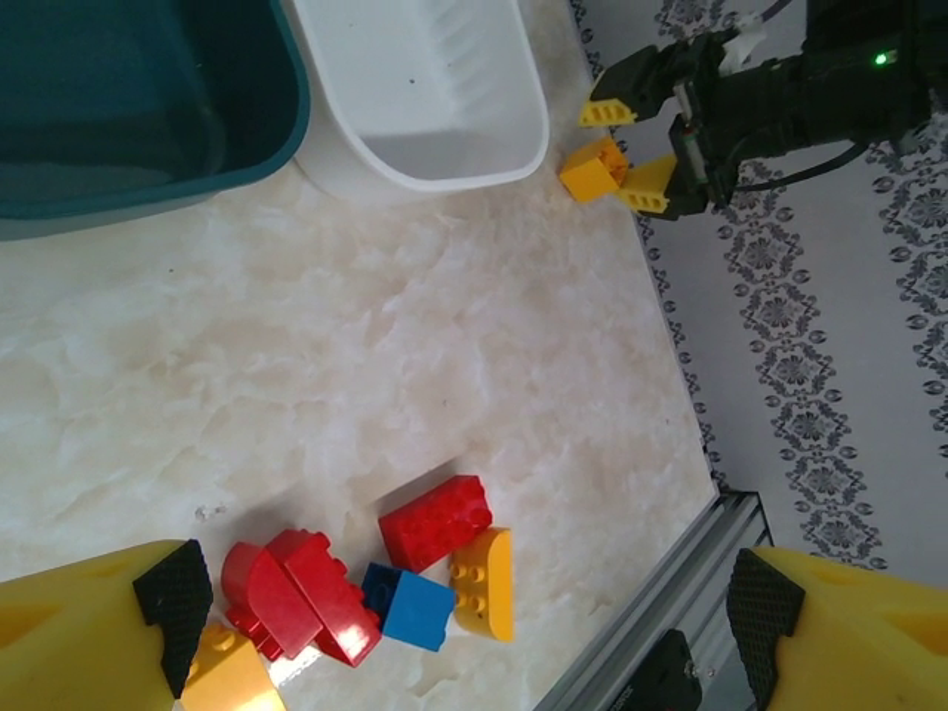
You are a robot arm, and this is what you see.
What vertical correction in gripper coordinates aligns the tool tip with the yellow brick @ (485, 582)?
184 millimetres down.

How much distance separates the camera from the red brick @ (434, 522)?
322 millimetres.

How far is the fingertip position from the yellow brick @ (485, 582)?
251 millimetres.

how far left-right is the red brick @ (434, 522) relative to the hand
18 millimetres left.

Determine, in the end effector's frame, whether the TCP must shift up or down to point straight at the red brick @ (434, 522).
Down.

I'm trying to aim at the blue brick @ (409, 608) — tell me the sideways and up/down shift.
29 millimetres left; 167 millimetres down.

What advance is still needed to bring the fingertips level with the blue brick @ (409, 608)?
137 millimetres.

